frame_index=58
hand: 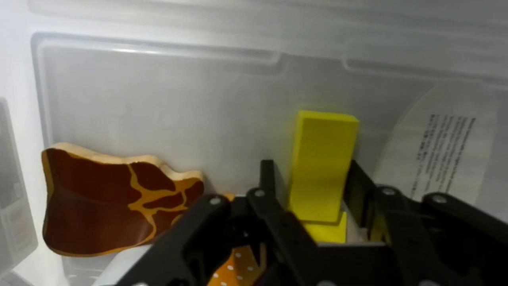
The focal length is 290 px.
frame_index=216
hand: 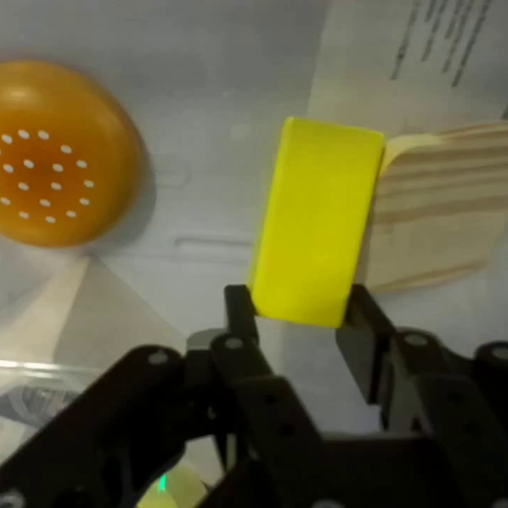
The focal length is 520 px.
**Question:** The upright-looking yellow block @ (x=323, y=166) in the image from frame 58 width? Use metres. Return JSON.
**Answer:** {"value_m": 0.030}

